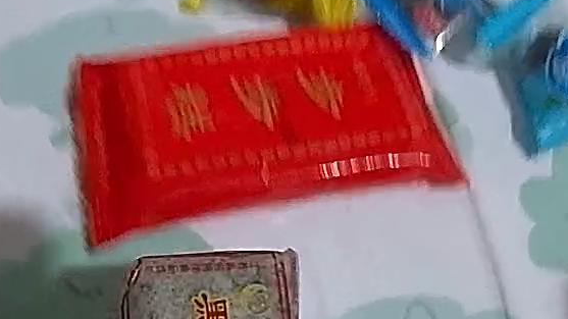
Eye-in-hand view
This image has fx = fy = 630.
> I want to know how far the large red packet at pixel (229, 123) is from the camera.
0.17 m
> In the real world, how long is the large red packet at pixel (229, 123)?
0.10 m
